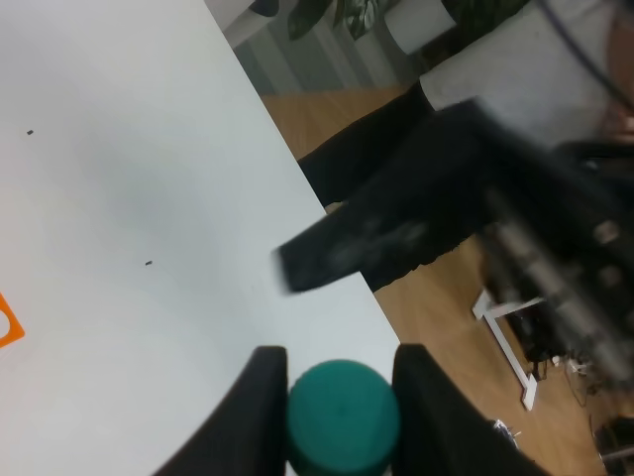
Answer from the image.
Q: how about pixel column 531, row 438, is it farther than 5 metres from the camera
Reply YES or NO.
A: NO
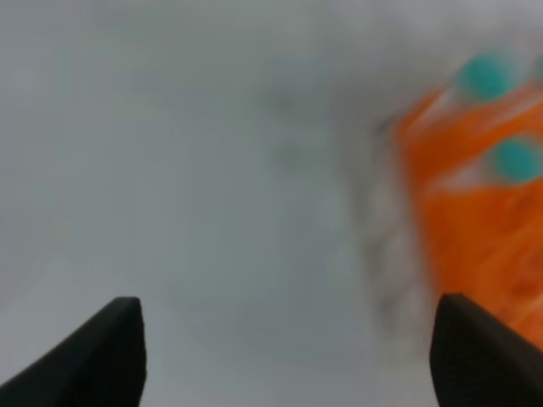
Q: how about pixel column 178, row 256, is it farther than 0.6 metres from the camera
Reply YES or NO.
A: NO
